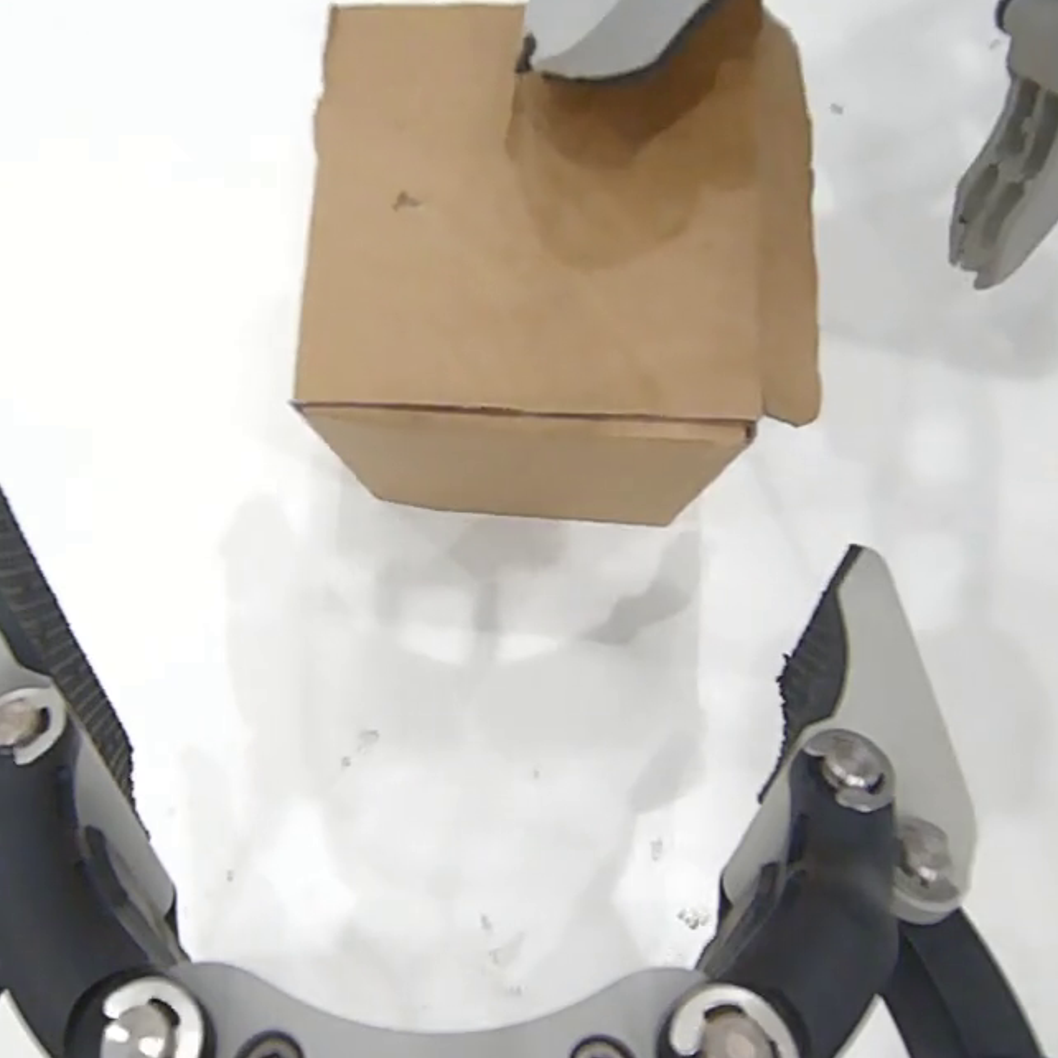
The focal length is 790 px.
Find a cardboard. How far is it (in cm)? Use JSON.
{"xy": [561, 295], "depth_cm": 13.2}
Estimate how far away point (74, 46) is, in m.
0.252
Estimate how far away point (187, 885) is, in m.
0.204
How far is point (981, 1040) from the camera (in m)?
0.070
